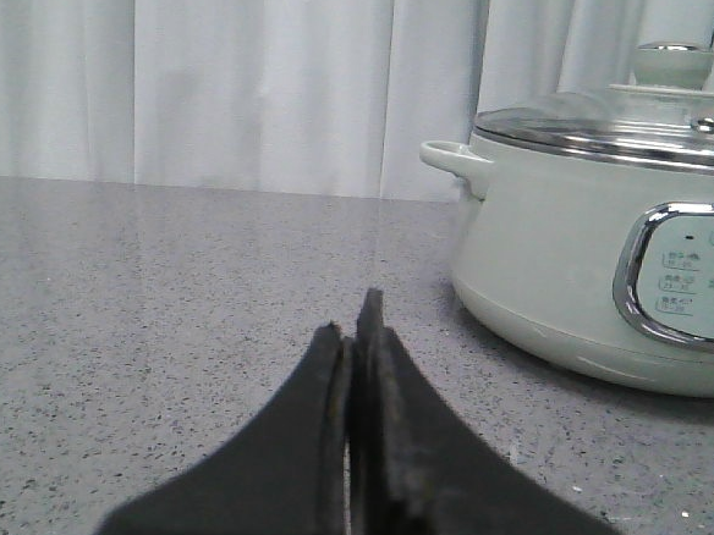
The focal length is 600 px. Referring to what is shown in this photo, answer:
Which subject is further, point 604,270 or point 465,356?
point 465,356

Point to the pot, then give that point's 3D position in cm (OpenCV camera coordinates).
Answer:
[581,262], at (11.7, -0.3, 31.4)

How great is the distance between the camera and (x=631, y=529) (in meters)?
0.244

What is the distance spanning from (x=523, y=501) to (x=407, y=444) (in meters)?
0.017

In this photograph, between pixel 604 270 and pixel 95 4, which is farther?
pixel 95 4

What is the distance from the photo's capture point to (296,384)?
0.097m

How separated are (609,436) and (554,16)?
590mm

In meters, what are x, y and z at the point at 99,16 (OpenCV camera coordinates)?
(-0.299, -0.292, 0.688)

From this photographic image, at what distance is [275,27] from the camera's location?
0.710 meters

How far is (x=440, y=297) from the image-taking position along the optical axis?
466 millimetres

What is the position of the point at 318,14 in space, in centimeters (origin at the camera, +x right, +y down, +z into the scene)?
(-4.6, -30.4, 70.5)

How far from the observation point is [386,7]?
2.305 feet

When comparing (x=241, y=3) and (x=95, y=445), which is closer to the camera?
(x=95, y=445)

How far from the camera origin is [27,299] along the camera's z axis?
16.46 inches

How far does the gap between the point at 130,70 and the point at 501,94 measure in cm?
45.5

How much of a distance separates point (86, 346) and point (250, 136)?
451mm

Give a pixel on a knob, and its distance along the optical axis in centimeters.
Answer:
[673, 64], 36.0 centimeters

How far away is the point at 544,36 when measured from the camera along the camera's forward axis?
2.399 feet

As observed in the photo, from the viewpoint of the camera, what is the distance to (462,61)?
0.738 m
